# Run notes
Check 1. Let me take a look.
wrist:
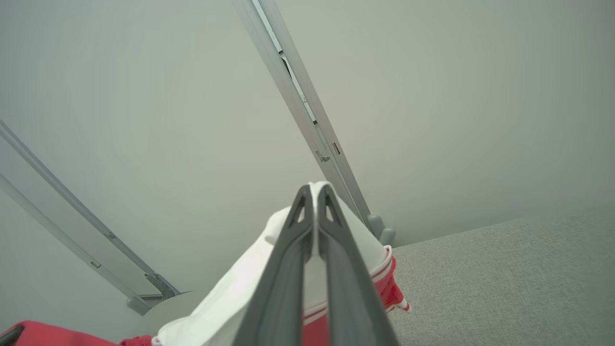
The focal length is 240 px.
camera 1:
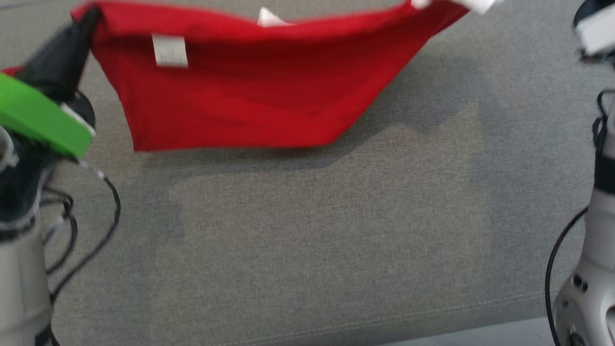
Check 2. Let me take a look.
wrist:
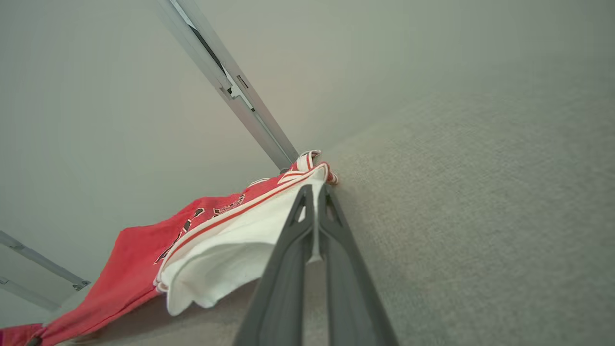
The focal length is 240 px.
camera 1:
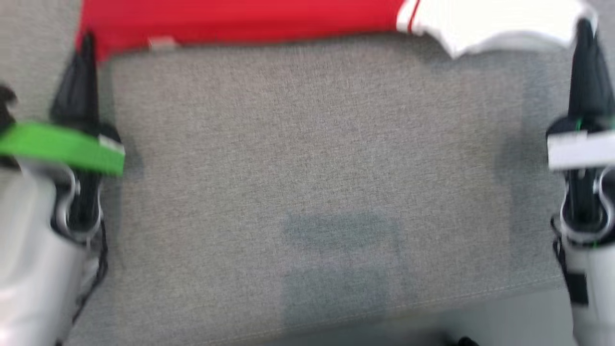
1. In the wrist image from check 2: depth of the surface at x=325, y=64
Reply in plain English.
Its depth is about 19.8 in.
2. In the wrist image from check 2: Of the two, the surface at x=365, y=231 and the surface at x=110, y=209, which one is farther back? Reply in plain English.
Probably the surface at x=110, y=209.
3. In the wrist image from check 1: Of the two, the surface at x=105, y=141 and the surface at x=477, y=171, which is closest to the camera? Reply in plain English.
the surface at x=477, y=171
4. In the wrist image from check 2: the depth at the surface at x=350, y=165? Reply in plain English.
Looks like 11.4 in.
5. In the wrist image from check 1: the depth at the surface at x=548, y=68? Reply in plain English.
The surface at x=548, y=68 sits about 14.2 in away.
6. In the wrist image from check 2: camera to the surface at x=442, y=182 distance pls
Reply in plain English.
Close to 7.9 in.
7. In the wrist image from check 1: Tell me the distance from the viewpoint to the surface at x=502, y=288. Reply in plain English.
Approximately 11.9 in.
